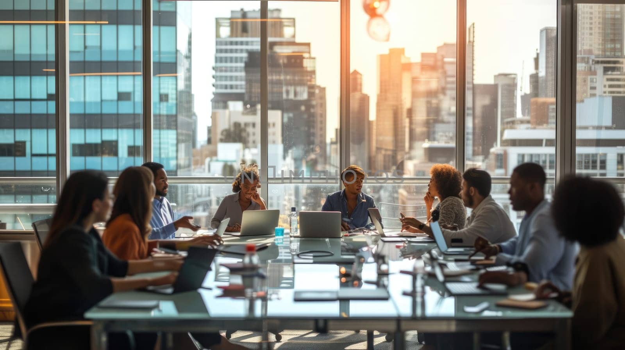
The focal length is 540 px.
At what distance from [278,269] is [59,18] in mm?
3815

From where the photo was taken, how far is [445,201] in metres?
4.16

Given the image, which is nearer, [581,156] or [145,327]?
[145,327]

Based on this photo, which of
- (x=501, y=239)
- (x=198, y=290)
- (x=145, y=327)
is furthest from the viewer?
(x=501, y=239)

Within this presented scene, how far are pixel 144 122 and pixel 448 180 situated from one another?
3.00 metres

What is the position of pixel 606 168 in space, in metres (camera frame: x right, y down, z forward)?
(2.89, -0.06, 5.29)

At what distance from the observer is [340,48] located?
537 centimetres

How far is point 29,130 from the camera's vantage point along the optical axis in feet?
17.0

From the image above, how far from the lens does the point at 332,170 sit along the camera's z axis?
543 cm

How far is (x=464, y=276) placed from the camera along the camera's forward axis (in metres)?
2.56

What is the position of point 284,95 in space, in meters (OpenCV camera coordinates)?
(-0.28, -0.81, 5.44)

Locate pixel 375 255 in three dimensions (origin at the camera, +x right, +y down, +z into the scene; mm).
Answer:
(324, 416, 2783)

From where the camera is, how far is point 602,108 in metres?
5.23

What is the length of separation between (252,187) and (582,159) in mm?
3240

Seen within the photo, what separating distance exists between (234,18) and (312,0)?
1.10 meters

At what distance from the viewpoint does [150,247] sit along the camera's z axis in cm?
329

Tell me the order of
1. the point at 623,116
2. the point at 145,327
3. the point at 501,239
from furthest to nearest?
the point at 623,116, the point at 501,239, the point at 145,327

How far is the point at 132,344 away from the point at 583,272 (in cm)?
188

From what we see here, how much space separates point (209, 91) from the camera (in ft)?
17.8

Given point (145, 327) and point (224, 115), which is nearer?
point (145, 327)

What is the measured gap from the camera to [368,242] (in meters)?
3.31

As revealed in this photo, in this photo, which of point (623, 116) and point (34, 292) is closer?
point (34, 292)

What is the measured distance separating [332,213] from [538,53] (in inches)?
111
